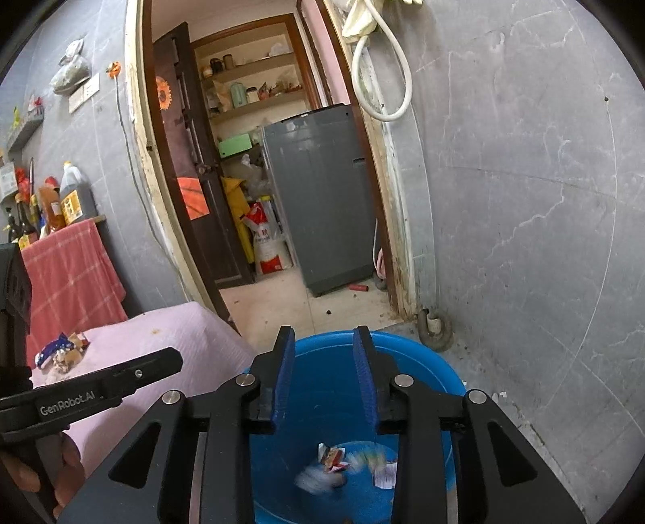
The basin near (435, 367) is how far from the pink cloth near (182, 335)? Looks like 30.8 centimetres.
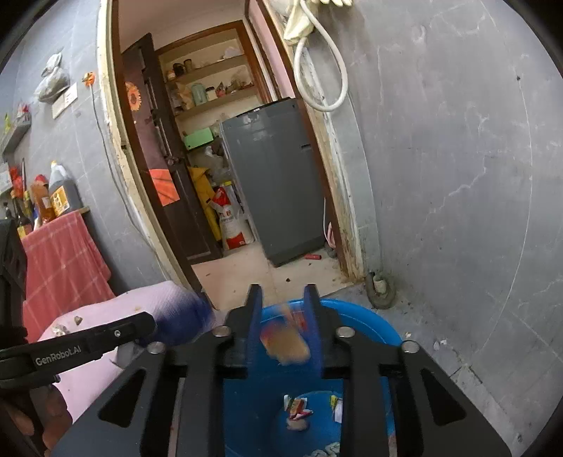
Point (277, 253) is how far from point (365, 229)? Looks like 54.9 centimetres.
